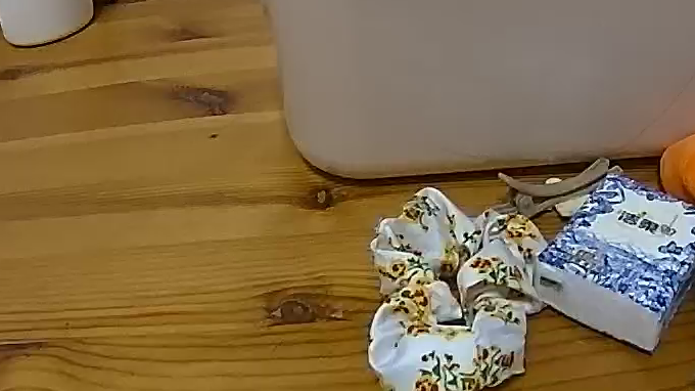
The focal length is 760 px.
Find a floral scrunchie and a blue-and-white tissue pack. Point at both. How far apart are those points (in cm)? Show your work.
Floral scrunchie: pixel (453, 294), depth ≈ 25.0 cm
Blue-and-white tissue pack: pixel (632, 258), depth ≈ 24.4 cm
Gap across the image ≈ 6.1 cm
Depth gap = 25.0 - 24.4 = 0.6 cm
Distance = sqrt(gap across the image^2 + depth gap^2) = sqrt(6.1^2 + 0.6^2) = 6.1 cm
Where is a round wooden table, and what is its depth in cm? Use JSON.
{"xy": [70, 273], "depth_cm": 27.9}
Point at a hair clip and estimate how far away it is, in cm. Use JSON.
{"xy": [555, 186], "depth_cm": 29.5}
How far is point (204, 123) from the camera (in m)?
0.358
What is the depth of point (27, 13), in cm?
42.7
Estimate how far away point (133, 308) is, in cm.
26.5
